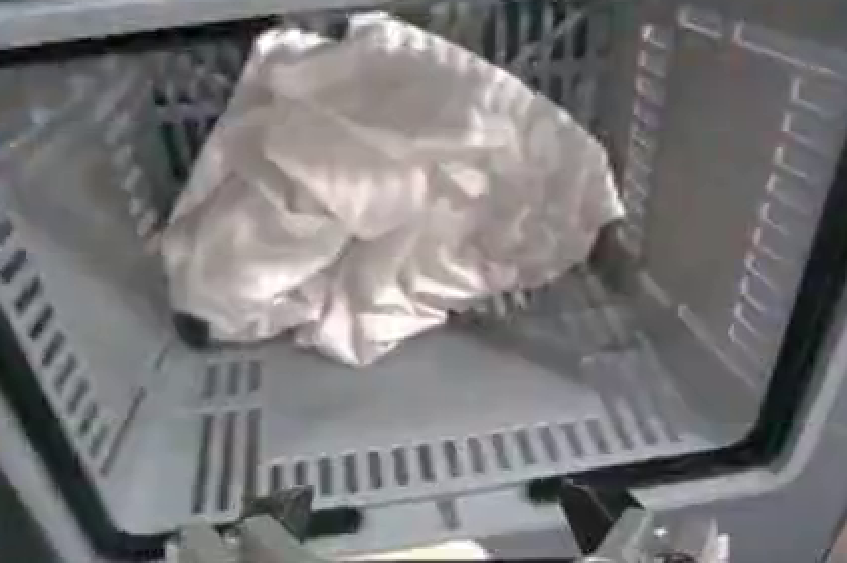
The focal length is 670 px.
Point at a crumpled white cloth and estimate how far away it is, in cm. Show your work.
Position in the image: (375, 181)
Opposite edges: (325, 354), (476, 56)
Size in pixels = sqrt((476 - 325)^2 + (354 - 56)^2) = 334 px
Real size ≈ 23.4 cm
Depth = focal length * real size / size in pixels = 670 * 23.4 / 334 = 46.9 cm
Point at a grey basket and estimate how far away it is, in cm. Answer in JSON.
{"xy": [11, 312], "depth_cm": 32.5}
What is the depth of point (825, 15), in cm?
32.4
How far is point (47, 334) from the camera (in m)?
0.367
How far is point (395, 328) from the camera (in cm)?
49.6
